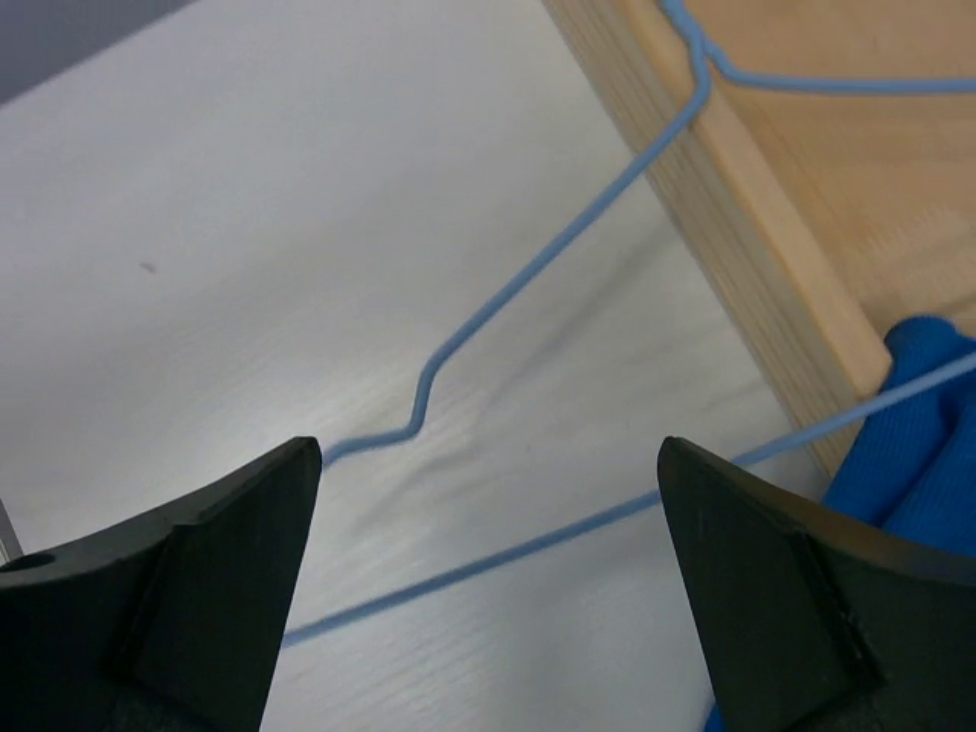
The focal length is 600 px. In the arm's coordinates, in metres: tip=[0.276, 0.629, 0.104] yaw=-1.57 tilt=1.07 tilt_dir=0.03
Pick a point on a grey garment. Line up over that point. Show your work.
Grey garment: pixel (49, 37)
Spot straight below the gripper: (503, 464)
Gap right in the image ≈ -0.207 m
Gap up in the image ≈ 0.197 m
Image right, in the arm's axes = (cos(yaw), sin(yaw)) = (cos(-1.57), sin(-1.57)) = (0.001, -1.000)
Image up, in the arm's axes = (-sin(yaw), cos(yaw)) = (1.000, 0.001)
Move = gap right × image right + gap up × image up = -0.207 × (0.001, -1.000) + 0.197 × (1.000, 0.001) = (0.197, 0.207) m
New position = tip + move = (0.276, 0.629) + (0.197, 0.207) = (0.473, 0.836) m
Distance to move = √(0.197² + 0.207²) = 0.286 m
Already lined up (within 0.02 m)? 0.286 ≥ 0.02, so no
